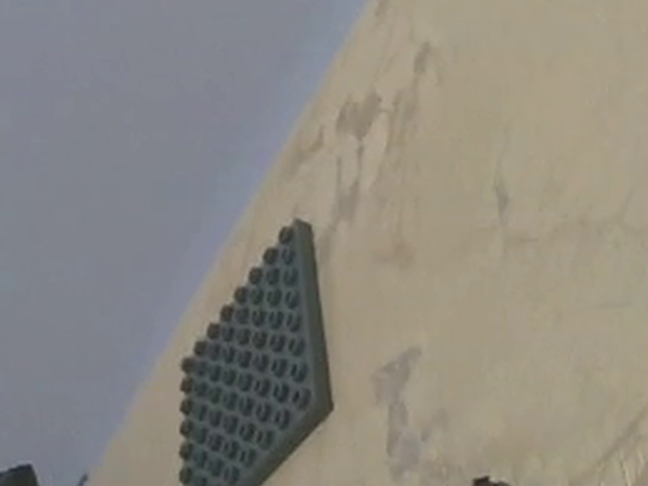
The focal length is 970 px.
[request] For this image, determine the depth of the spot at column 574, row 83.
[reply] 36.0 cm.
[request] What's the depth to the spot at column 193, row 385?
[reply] 54.3 cm.
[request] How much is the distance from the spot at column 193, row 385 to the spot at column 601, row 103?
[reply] 29.3 cm.
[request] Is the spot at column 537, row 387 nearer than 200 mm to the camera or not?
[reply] No.
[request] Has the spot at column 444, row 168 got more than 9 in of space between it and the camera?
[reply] Yes.
